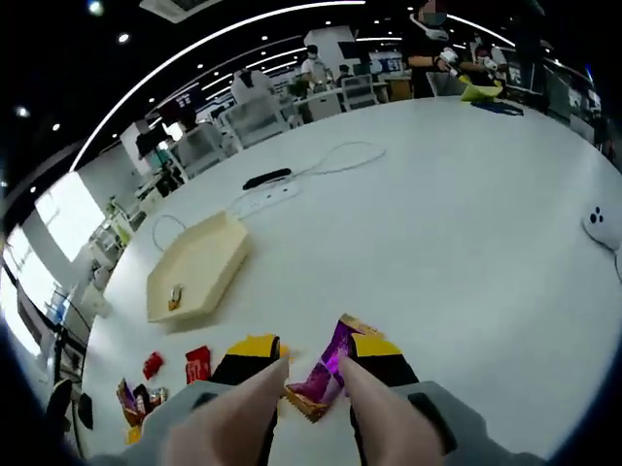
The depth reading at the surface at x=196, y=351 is 17.2 cm.
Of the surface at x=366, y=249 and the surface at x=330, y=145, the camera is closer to the surface at x=366, y=249.
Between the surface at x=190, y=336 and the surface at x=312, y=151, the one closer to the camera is the surface at x=190, y=336.
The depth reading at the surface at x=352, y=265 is 20.9 cm.
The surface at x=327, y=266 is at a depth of 21.9 cm.
